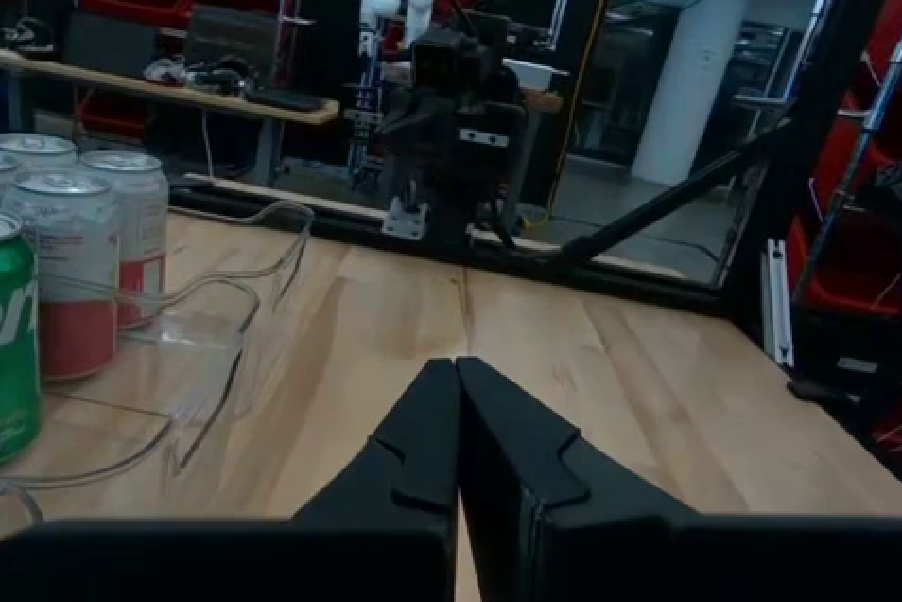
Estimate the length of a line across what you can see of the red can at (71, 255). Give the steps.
Physical size ≈ 12.8 cm
Edge pixels: (52, 171), (98, 369)
Size in pixels = sqrt((98 - 52)^2 + (369 - 171)^2) = 203 px
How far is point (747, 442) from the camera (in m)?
0.479
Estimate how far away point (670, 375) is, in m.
0.570
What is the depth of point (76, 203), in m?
0.351
